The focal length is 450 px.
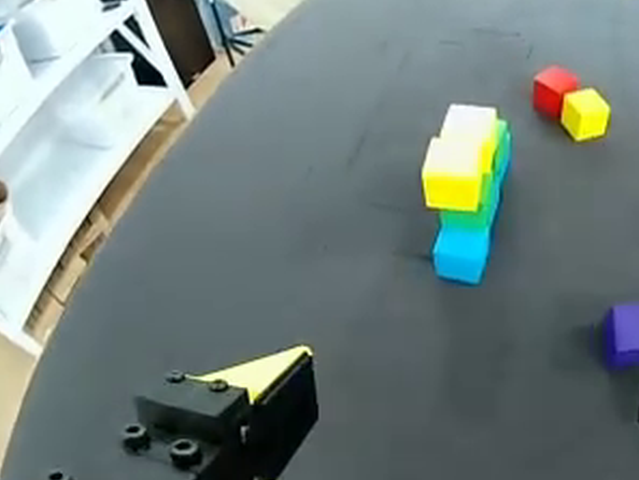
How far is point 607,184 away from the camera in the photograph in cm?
29.8

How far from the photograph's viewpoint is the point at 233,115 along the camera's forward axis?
47.3 cm

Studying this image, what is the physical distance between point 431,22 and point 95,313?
480 mm

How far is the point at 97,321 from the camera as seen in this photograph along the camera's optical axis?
1.210ft

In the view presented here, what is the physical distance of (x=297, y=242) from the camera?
1.162 ft

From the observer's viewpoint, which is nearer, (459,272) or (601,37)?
(459,272)

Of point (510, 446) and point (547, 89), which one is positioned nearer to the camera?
point (510, 446)

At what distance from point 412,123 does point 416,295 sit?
0.171m

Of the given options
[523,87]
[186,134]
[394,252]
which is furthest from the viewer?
[186,134]

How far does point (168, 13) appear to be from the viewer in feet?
5.710

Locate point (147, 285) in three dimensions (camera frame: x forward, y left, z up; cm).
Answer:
(37.4, 15.2, -4.1)

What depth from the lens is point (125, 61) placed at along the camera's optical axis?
1.506m

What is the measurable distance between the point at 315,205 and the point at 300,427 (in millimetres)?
270

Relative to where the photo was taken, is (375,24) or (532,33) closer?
(532,33)

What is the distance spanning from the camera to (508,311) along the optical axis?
27.2 cm

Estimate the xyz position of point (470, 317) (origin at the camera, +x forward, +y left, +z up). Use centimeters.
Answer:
(27.9, -9.5, -5.1)

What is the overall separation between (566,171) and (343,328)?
0.699ft

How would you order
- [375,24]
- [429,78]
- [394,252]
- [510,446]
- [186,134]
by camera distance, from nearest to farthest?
[510,446] < [394,252] < [429,78] < [186,134] < [375,24]

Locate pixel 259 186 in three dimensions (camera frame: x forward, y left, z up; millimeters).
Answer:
(401, 55, 46)

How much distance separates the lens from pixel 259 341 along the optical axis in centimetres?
31.6

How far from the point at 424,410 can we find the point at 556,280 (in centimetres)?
12.3

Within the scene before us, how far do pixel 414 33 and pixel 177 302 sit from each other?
1.261ft

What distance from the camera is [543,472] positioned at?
0.692ft
